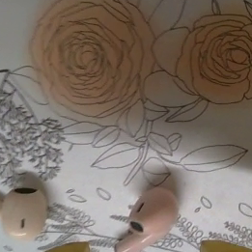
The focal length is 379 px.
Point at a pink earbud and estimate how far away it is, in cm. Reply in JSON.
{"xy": [149, 221], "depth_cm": 11.7}
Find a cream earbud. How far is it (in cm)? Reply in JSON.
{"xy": [19, 209], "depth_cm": 12.6}
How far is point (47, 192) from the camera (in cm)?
13.5
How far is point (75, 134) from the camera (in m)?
0.126
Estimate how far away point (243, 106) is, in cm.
11.1
